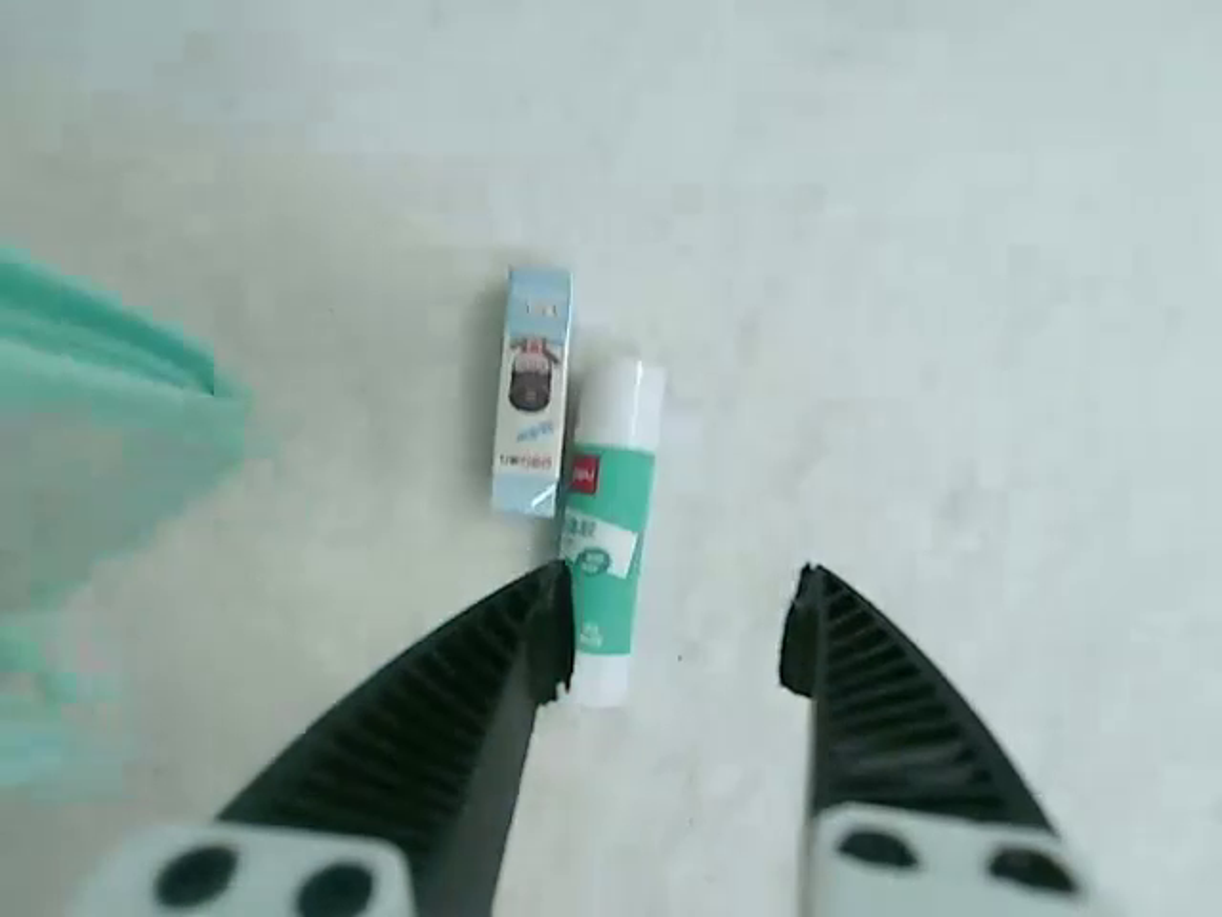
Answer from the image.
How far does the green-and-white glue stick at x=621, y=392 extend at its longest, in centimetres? In the real world, the longest dimension of the green-and-white glue stick at x=621, y=392 is about 8.9 cm.
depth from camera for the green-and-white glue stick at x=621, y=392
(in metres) The distance between the lens and the green-and-white glue stick at x=621, y=392 is 0.217 m.
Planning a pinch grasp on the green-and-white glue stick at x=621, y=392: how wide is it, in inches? The true width of the green-and-white glue stick at x=621, y=392 is 0.8 in.
